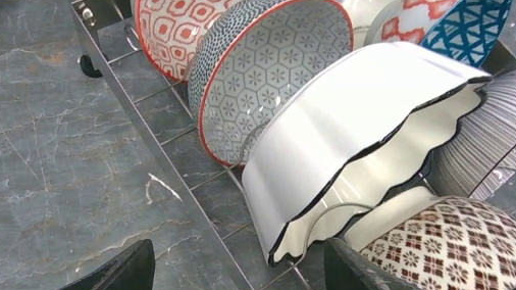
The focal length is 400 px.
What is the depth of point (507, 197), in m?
0.35
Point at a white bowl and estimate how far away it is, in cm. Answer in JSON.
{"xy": [354, 106], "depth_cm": 15.7}
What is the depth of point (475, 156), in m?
0.23
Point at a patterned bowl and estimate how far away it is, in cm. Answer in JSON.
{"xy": [274, 40], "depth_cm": 27.0}
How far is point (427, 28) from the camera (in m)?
0.23
